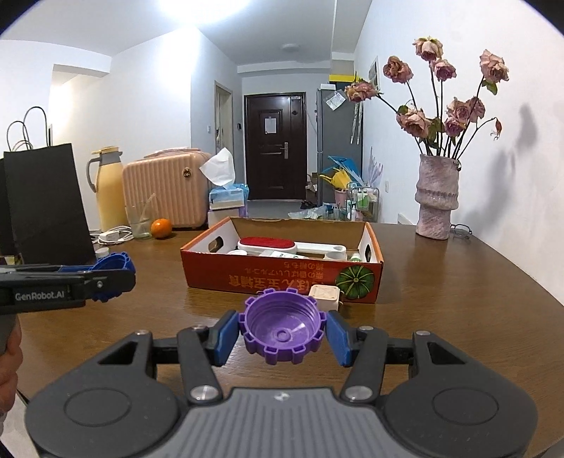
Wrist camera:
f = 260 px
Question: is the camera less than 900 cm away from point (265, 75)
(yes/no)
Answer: Yes

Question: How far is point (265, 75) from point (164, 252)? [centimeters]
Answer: Around 486 cm

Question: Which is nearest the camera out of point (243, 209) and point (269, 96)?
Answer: Point (243, 209)

